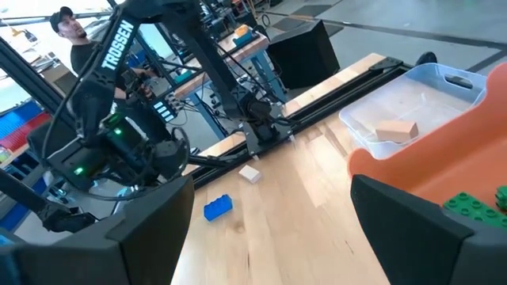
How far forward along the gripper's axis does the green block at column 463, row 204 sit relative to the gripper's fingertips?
17.0 centimetres

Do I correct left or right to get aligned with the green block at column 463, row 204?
right

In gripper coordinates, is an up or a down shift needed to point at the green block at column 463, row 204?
down

